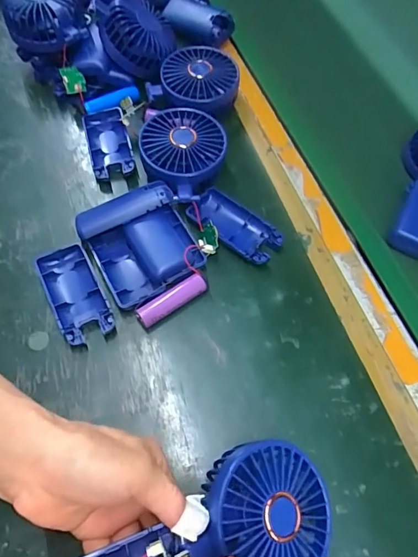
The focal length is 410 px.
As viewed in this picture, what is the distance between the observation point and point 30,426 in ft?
0.756

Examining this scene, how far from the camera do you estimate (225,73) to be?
462mm

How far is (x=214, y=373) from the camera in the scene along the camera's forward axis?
0.349m

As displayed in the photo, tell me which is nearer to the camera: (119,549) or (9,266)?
(119,549)

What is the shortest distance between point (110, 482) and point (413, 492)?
0.235m

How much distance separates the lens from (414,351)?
365 mm

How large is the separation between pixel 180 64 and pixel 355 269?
298 mm

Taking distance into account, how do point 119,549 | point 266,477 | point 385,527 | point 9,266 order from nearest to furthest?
point 119,549
point 266,477
point 385,527
point 9,266

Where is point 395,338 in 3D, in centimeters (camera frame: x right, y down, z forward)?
(16.6, 5.4, 36.8)

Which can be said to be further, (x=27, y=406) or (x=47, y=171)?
(x=47, y=171)

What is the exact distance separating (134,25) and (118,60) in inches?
1.58

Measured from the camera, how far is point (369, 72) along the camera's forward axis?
820 millimetres

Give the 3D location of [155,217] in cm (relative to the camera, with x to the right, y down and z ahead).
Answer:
(-5.0, -5.7, 38.5)

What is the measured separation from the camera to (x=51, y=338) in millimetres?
355

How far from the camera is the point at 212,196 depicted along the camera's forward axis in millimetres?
424

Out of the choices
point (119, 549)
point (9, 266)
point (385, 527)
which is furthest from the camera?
point (9, 266)

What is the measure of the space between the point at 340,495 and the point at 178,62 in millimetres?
457

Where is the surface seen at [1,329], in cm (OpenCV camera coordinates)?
(-18.2, 4.5, 36.1)

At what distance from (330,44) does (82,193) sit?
616mm

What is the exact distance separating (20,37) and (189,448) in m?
0.477

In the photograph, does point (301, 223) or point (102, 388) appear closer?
point (102, 388)

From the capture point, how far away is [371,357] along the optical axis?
35.8 centimetres

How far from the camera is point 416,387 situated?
13.78 inches
